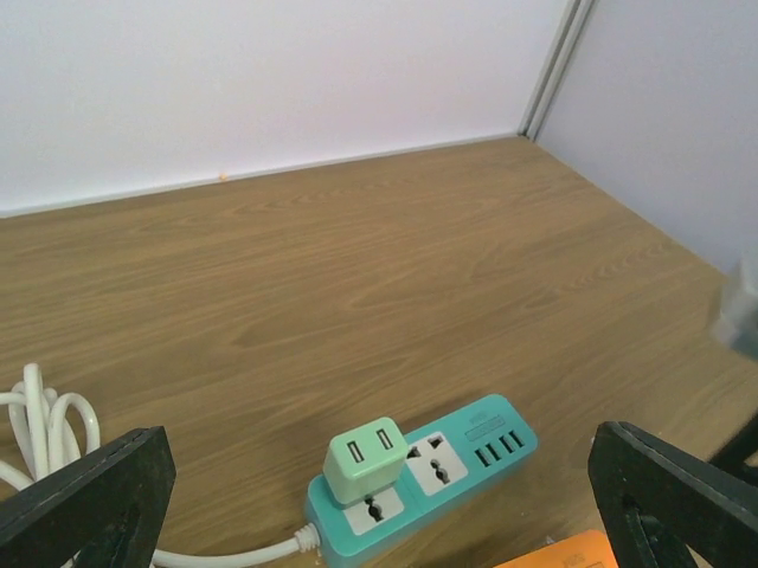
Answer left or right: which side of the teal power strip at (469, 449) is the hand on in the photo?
left
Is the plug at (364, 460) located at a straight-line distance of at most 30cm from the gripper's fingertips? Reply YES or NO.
YES
